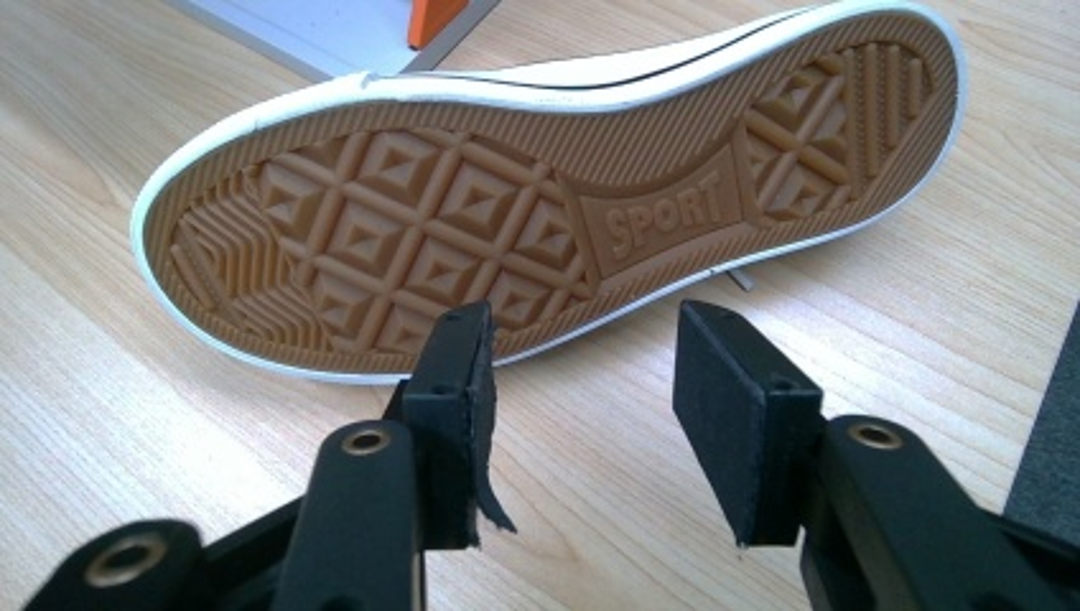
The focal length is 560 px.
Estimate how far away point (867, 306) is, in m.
0.197
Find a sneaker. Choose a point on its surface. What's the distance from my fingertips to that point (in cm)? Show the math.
Where the fingertips would meet: at (582, 337), depth ≈ 11.2 cm
Sneaker: at (556, 187), depth ≈ 15.6 cm
Ahead = object depth − fingertip depth = 15.6 − 11.2 = 4.4 cm
Right of the fingertips ≈ -0.4 cm
Down from the fingertips ≈ -4.0 cm
Total distance = √(ahead² + right² + down²) = √(4.4² + (-0.4)² + (-4.0)²) = 6.0 cm
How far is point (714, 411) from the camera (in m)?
0.085
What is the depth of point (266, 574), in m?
0.063
